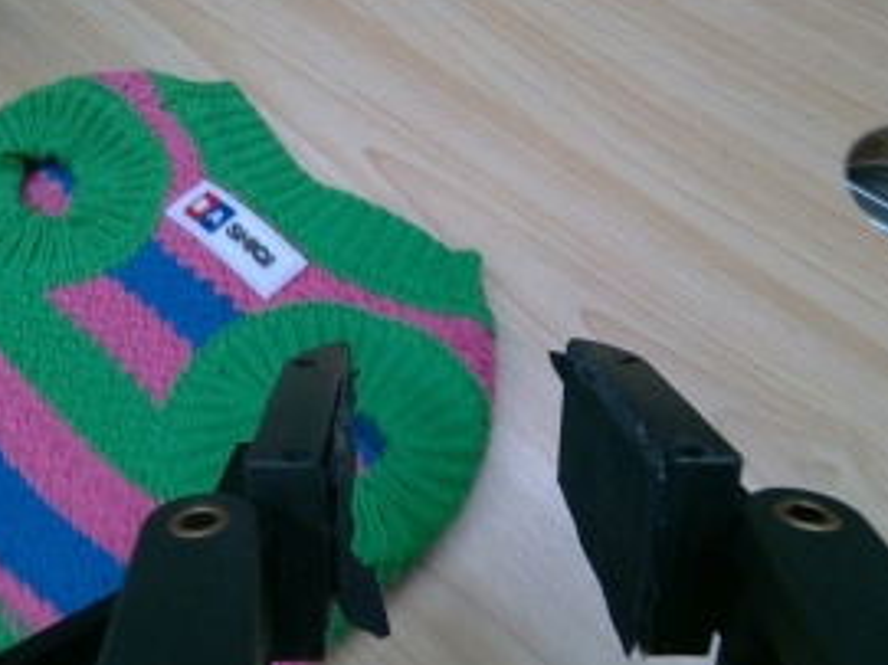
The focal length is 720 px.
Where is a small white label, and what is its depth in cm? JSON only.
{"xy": [208, 211], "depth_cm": 17.9}
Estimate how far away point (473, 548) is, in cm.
14.9
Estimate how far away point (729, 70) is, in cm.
21.9
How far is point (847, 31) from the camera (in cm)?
22.8
